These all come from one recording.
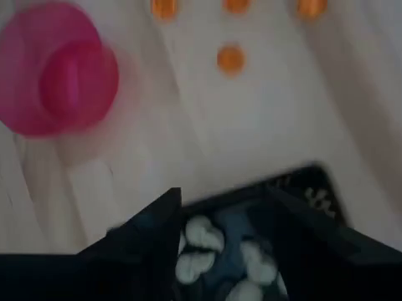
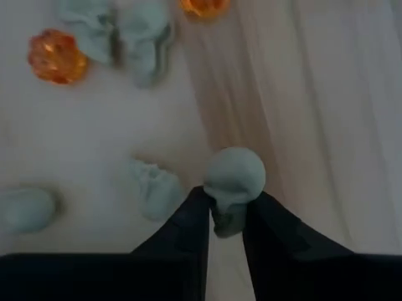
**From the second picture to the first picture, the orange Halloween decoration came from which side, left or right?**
Left.

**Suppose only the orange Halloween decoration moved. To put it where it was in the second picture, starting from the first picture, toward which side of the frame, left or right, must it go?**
Left.

